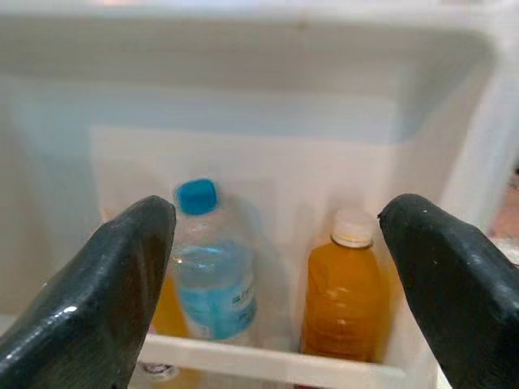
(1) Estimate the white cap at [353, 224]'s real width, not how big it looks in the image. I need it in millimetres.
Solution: 27 mm.
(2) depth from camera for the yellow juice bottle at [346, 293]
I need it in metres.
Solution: 0.223 m.
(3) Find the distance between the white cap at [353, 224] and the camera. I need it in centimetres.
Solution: 22.1 cm.
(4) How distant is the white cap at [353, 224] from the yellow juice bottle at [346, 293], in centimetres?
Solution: 4.8 cm.
